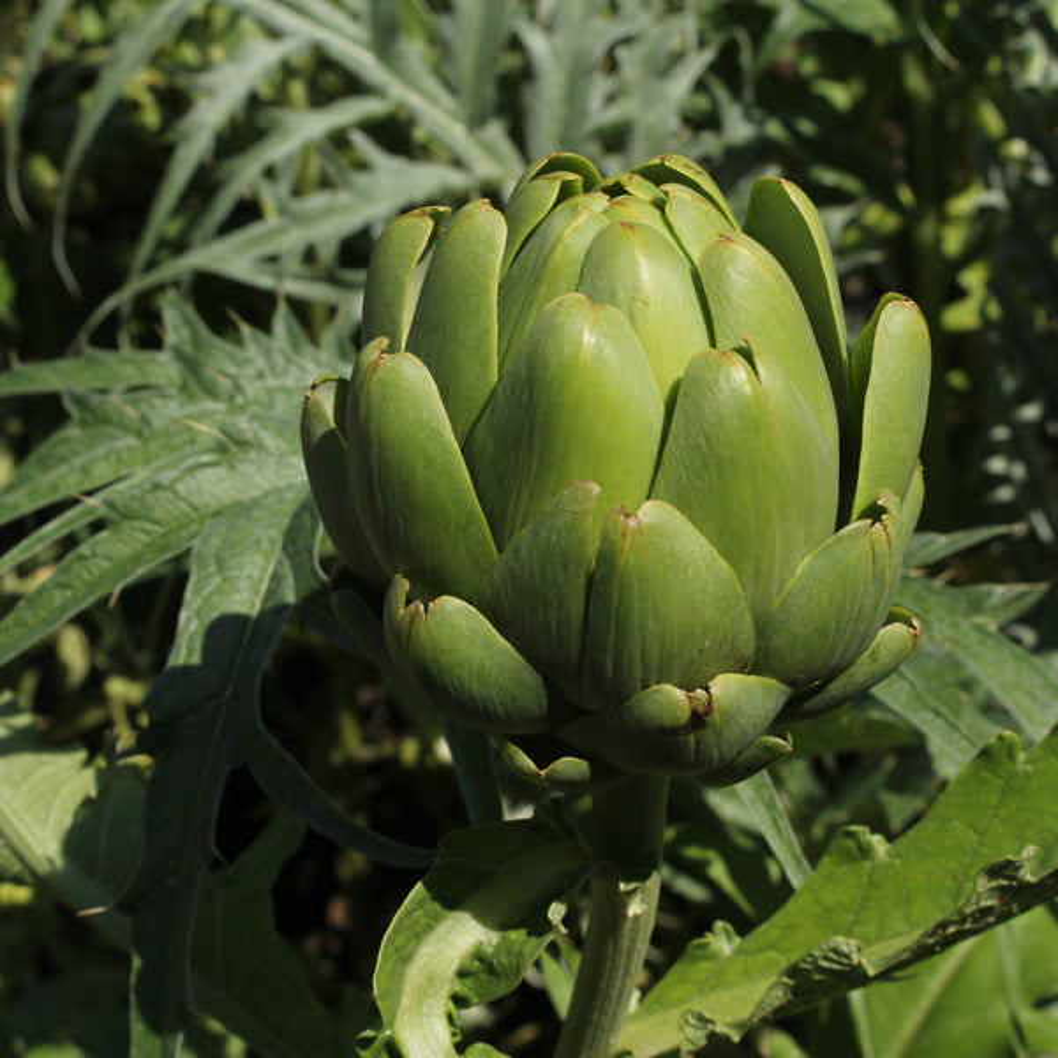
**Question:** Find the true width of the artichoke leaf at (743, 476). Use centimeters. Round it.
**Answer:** roughly 3 centimeters

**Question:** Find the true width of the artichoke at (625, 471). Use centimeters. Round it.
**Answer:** roughly 11 centimeters

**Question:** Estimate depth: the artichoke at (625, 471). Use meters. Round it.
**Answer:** Maybe 0.34 meters.

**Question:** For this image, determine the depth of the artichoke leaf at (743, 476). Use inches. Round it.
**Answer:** It's about 13 inches away.

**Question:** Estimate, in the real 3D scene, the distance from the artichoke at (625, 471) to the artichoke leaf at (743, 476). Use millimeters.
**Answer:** It comes to 20 millimeters.

